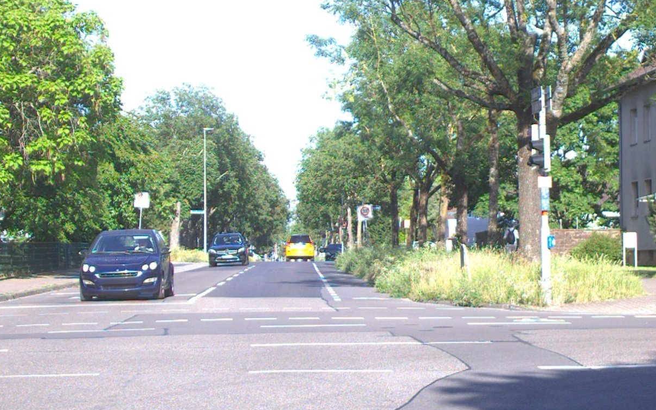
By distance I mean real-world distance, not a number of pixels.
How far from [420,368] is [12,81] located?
3503 centimetres

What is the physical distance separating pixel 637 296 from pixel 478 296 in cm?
286

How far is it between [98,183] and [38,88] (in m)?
12.0

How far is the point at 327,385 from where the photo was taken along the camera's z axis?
55.1 feet

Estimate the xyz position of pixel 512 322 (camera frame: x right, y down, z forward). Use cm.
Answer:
(268, 169, 2692)

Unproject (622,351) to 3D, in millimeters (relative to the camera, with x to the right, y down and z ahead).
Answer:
(3295, 1626, 20748)

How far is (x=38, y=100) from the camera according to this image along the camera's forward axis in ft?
176

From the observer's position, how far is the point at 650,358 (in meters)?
19.7

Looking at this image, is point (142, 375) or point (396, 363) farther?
point (396, 363)

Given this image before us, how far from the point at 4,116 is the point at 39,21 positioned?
302cm

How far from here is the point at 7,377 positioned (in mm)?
18455

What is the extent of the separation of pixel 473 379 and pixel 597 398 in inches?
91.6

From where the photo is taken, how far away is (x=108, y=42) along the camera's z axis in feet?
174

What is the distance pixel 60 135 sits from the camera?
53.4 metres

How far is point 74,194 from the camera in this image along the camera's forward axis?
67091 mm

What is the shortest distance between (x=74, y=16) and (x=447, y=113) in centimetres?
1764

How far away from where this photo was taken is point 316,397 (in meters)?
15.6

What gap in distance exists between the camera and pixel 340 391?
52.9 feet

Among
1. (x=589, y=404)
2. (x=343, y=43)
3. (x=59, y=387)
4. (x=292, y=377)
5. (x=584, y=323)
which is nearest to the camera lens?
(x=589, y=404)

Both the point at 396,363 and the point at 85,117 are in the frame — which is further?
the point at 85,117

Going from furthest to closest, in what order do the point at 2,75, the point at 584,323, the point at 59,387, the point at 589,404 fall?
the point at 2,75, the point at 584,323, the point at 59,387, the point at 589,404

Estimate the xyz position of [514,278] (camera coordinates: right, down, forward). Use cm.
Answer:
(340, 133, 3380)

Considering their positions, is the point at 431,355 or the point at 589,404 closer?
the point at 589,404
